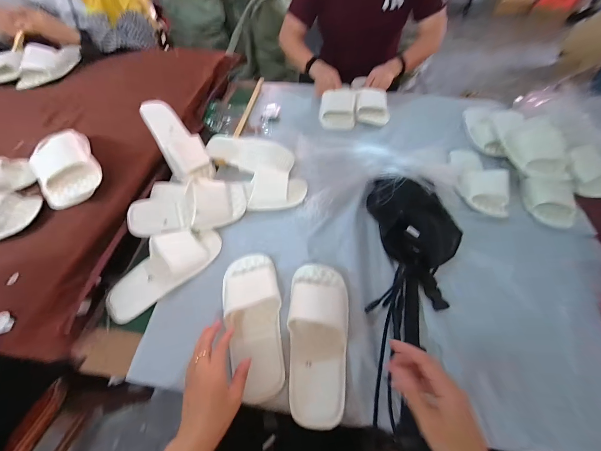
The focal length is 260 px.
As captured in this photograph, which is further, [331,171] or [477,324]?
[331,171]

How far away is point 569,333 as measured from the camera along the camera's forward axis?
44.1 cm

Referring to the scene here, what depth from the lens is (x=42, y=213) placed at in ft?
1.583

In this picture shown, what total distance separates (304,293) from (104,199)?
1.429 ft

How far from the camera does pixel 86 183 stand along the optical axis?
495mm

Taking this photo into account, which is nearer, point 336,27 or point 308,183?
point 308,183

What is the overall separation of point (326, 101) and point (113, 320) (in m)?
0.811

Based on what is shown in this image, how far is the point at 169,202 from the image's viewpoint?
56.8 centimetres

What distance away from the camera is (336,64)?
108.7 centimetres

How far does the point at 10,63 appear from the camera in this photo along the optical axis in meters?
0.799

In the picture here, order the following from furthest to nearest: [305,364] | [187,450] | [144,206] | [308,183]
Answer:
[308,183]
[144,206]
[305,364]
[187,450]

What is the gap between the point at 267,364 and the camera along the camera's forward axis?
417mm

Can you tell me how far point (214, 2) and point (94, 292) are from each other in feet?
8.514

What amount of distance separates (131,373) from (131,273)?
17.1 cm

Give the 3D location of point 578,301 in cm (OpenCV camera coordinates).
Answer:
(49.2, 13.4, 46.1)

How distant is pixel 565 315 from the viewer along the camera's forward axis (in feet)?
1.494

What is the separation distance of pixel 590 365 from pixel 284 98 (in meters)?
0.992

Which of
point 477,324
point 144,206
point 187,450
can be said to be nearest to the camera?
point 187,450

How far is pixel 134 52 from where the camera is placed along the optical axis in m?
0.957

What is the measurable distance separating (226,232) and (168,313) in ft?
0.626

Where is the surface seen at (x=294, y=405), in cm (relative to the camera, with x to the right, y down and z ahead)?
(-0.9, 26.0, 37.7)

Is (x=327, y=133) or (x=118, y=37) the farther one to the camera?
(x=118, y=37)

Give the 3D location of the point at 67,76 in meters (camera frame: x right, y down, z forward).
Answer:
(-0.757, -0.483, 0.846)
